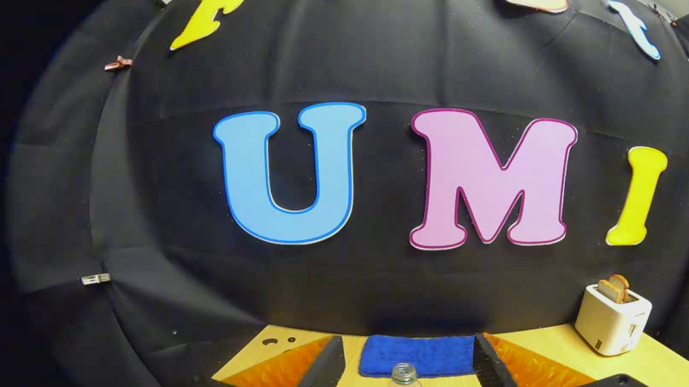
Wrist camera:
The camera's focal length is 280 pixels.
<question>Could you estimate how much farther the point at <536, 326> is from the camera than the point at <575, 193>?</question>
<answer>9.5 cm.</answer>
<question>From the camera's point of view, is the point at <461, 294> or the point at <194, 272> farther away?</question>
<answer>The point at <194, 272>.</answer>
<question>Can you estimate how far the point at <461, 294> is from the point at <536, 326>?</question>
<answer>29.9 cm.</answer>
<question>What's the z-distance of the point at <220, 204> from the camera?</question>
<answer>61.2 cm.</answer>
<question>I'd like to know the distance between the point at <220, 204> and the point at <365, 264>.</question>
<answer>37.4 cm.</answer>
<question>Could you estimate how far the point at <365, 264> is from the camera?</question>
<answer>56.4 cm.</answer>
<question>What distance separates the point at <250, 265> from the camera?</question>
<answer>62.8 cm.</answer>
